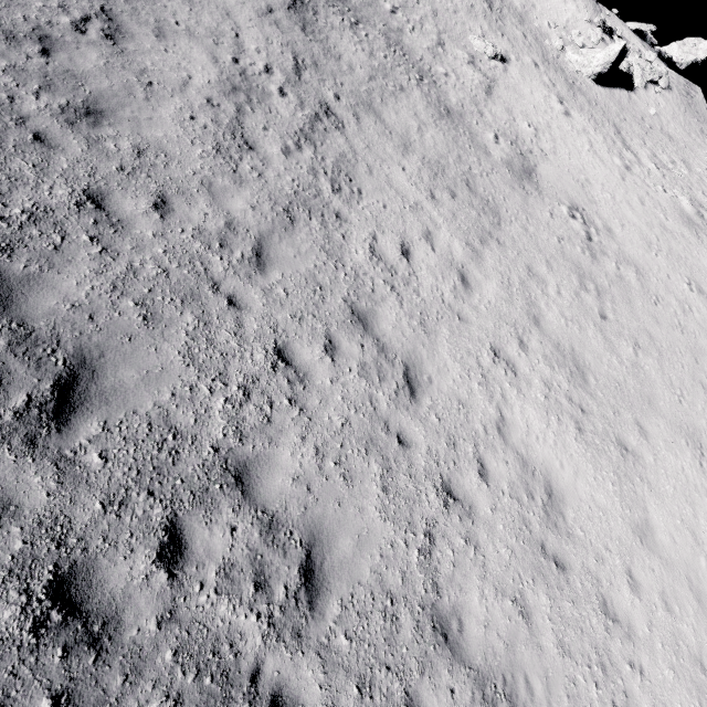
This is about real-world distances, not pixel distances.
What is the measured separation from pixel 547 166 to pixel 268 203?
46.6ft

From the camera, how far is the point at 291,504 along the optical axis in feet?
17.7

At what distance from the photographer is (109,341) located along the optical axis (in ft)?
16.9

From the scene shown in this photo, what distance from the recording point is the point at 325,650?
477 cm

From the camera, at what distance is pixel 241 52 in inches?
407

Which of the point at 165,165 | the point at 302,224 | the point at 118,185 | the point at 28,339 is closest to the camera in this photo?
the point at 28,339

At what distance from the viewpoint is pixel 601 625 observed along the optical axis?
696 centimetres

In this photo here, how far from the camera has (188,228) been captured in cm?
675

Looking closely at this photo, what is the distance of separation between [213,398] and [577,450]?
28.3 feet

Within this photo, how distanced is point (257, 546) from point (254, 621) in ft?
2.79

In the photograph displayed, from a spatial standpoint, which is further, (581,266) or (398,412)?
(581,266)

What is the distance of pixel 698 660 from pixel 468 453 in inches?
250

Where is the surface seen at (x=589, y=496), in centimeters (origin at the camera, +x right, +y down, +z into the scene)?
(554, 336, 830)

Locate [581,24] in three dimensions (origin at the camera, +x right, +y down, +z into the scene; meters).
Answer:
(16.97, -24.45, 26.30)

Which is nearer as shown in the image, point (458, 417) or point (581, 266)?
point (458, 417)

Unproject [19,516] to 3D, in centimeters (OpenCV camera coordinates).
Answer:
(-367, 179, 388)

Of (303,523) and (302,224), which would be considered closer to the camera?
(303,523)

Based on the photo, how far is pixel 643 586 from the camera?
770 cm

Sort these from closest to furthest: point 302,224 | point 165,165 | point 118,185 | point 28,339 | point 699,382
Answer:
point 28,339
point 118,185
point 165,165
point 302,224
point 699,382

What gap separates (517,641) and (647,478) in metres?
6.00

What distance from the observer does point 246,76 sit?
995cm

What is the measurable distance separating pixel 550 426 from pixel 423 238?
242 inches

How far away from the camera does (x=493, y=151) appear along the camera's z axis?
14.7m
